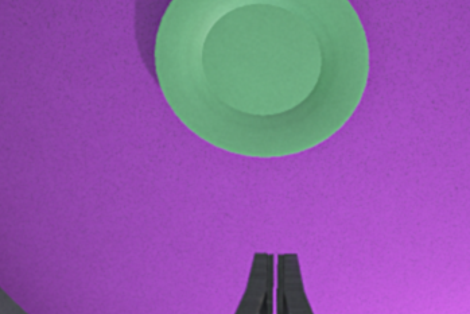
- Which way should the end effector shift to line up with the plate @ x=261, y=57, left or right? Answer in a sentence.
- In this image, the plate @ x=261, y=57 sits on the gripper's left.
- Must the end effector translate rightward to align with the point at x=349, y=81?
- Yes
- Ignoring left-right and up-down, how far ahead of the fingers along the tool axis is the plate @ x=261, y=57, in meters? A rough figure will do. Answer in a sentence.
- The approach-axis offset between the TCP and the plate @ x=261, y=57 is 0.25 m.
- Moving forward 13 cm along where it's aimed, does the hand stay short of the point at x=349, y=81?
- Yes
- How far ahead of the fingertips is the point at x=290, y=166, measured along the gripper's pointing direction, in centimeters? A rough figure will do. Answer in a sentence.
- The forward offset of the point at x=290, y=166 from the gripper's fingertips along the gripper's pointing direction is 25 cm.
